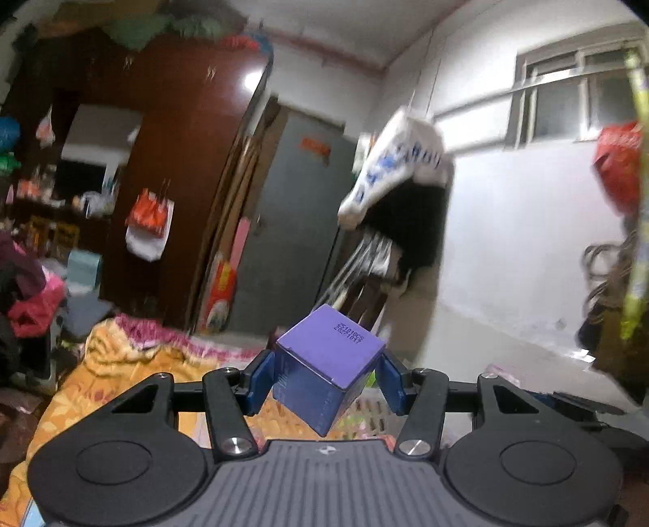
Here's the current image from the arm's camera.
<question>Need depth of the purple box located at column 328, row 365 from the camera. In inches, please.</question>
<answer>5.1 inches</answer>
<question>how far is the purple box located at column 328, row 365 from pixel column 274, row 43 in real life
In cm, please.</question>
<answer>332.1 centimetres</answer>
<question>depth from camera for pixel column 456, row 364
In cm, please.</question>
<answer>100.2 centimetres</answer>
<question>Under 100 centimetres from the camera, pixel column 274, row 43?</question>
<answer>No</answer>
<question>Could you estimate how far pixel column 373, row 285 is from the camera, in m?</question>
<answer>1.651 metres</answer>
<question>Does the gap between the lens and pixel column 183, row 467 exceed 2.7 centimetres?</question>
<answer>Yes</answer>
